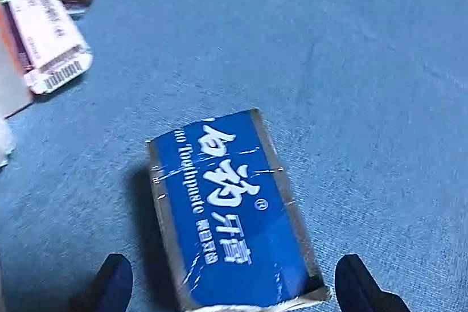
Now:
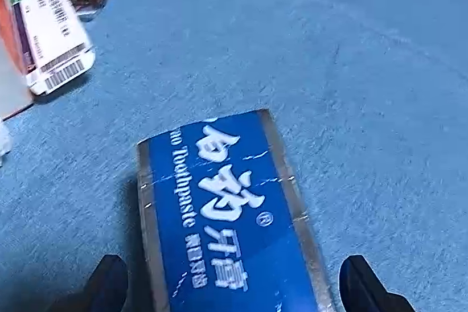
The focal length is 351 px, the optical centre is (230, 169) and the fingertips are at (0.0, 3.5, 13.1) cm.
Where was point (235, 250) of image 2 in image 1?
[238, 231]
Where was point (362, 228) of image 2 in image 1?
[338, 209]
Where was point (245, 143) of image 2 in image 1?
[240, 140]
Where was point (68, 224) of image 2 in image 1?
[77, 215]
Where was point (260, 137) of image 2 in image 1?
[252, 134]
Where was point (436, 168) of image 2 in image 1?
[402, 154]
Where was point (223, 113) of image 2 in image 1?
[214, 110]
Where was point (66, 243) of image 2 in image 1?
[78, 234]
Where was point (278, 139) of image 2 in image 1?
[267, 135]
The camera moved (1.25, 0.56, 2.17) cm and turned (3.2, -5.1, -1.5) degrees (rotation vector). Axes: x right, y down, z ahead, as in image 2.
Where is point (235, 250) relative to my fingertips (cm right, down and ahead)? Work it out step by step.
In image 1: (238, 231)
Lens distortion: small
Corrected for the turn = (238, 231) rotated by (-3.2, 5.1, 1.5) degrees = (268, 252)
Disparity in x = 268 - 235 = 33 px
Pixels from centre = 268 - 230 = 38 px
Depth = (focal length × move right - pixels from centre × move ahead) / disparity = (351 × 1.25 - 38 × 2.17) / 33 = (438.75 - 82.46) / 33 = 356.29 / 33 = 10.8 cm
Right of the camera = (x - centre x) × depth / focal length = (235 - 230) × 10.8 / 351 = 0.2 cm
Down from the camera = (y - centre y) × depth / focal length = (250 - 169) × 10.8 / 351 = 2.5 cm
From the fingertips = (right, down, depth) - fingertips = (0.2, 2.5, 10.8) - (0.0, 3.5, 13.1) = (0.2, -1.0, -2.3) cm
Would the fingertips close on that exact spot? maybe
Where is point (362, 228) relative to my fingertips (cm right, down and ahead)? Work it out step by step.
In image 1: (338, 209)
Lens distortion: too large to triangulate
Estimated depth ≈ 15.6 cm
Right of the camera ≈ 6.3 cm
Down from the camera ≈ 2.8 cm
From the fingertips = (right, down, depth) - fingertips = (6.3, 2.8, 15.6) - (0.0, 3.5, 13.1) = (6.3, -0.7, 2.5) cm
Would the fingertips close on that exact spot? no
